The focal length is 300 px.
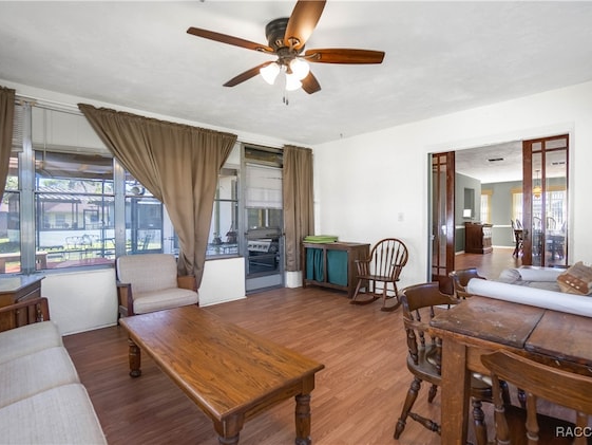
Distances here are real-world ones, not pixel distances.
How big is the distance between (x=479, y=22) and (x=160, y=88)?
9.36ft

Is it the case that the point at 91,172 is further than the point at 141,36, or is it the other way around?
the point at 91,172

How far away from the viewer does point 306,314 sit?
12.4 ft

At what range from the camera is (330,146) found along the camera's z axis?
17.7ft

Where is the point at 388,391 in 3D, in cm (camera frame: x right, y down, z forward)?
(65, 118, 209)

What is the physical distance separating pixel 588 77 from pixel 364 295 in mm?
3540

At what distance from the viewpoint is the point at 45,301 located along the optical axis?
2.24 metres

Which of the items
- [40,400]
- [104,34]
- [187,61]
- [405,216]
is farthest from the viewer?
[405,216]

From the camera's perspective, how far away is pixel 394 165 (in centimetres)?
456

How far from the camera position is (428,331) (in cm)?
125

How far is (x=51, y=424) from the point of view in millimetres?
1140

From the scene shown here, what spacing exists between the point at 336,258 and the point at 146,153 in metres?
3.03

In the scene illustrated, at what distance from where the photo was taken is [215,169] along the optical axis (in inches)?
165

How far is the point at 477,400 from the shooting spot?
1.31 meters

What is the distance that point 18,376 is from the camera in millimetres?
1464

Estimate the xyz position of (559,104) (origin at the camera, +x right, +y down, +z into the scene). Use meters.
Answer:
(2.80, -1.25, 3.18)

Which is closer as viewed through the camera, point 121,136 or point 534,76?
point 534,76

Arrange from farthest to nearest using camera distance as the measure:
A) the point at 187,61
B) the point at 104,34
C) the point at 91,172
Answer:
the point at 91,172, the point at 187,61, the point at 104,34

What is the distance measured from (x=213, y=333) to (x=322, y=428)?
89cm

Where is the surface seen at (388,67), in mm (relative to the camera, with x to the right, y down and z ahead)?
(830, -1388, 2685)

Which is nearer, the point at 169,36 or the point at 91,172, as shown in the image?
the point at 169,36

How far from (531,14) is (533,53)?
616 millimetres

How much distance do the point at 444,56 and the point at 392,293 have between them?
3.25 meters
